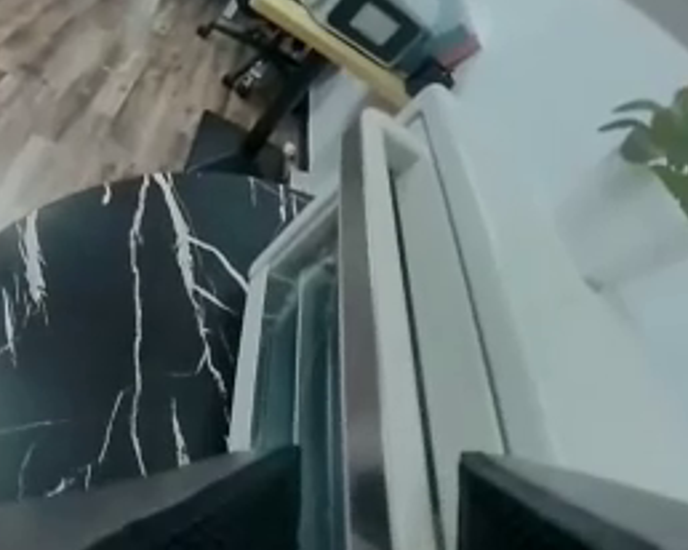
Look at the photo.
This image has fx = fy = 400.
**Question:** Give the depth of pixel (302, 361) relative to the camera. I need it in cm. No need to be exact.
**Answer:** 29 cm

**Question:** How much extra depth does pixel (188, 262) have over pixel (25, 332), in cm? No need to be exact.
**Answer:** 12 cm

**Question:** How far is pixel (268, 401) from where the picture was taken, in cm? No need to be exact.
**Answer:** 31 cm

**Question:** Ranking pixel (220, 166) and pixel (353, 308) by distance from the camera, which comes out farther?
**Answer:** pixel (220, 166)

